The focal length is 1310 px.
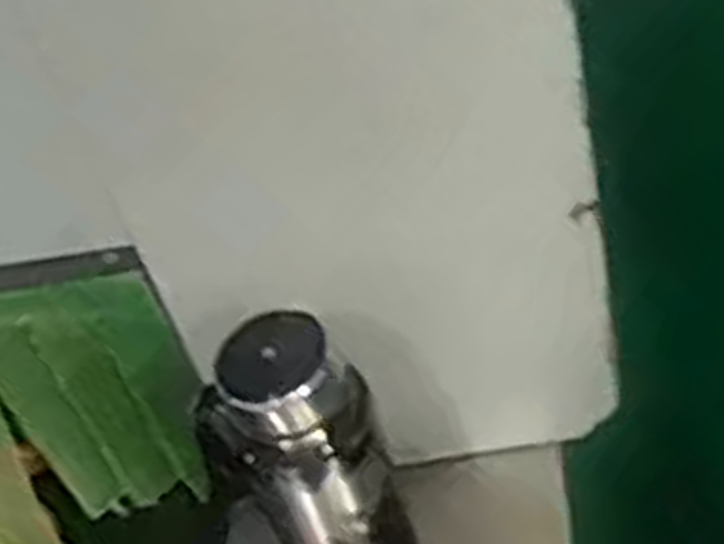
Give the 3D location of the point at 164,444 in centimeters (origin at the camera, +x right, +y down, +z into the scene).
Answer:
(-13.3, 11.8, 94.6)

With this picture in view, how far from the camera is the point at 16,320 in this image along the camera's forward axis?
866mm

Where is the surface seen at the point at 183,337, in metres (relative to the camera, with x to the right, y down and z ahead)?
(-0.111, 0.041, 0.871)

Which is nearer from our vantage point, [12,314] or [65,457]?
[12,314]

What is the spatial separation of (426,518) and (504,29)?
1.365 feet

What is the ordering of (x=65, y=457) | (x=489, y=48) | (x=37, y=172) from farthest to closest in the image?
(x=65, y=457) > (x=37, y=172) > (x=489, y=48)

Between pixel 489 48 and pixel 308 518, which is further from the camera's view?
pixel 308 518

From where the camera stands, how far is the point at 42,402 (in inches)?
36.46

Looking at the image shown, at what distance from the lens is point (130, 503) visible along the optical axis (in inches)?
38.70

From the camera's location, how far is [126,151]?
0.777m

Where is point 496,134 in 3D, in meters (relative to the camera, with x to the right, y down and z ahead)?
(0.078, -0.079, 0.753)

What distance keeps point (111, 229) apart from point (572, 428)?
1.133 feet

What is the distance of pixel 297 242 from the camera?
830 mm

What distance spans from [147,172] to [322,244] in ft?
0.376

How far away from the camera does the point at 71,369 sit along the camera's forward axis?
35.53 inches

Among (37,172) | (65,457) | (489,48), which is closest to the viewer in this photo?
(489,48)

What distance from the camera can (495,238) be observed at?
793 millimetres

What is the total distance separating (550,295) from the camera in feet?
2.700

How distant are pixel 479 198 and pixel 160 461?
12.67 inches

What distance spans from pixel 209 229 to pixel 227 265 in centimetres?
3.0

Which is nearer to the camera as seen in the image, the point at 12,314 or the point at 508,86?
the point at 508,86

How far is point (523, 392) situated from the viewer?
2.958 ft

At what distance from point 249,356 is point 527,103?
0.209m
